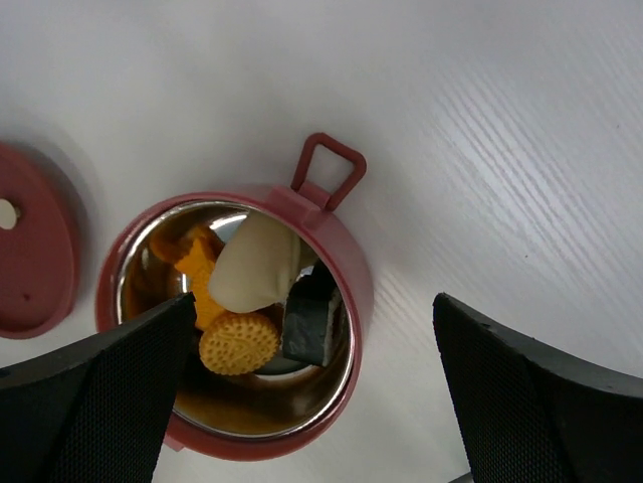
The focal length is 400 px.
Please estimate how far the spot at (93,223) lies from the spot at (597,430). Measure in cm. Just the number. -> 30.2
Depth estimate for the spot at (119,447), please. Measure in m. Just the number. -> 0.092
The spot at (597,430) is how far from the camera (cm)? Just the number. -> 6.3
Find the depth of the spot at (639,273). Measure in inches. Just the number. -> 8.2
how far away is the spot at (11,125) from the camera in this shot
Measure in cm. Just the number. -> 27.6
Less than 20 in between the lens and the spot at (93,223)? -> yes
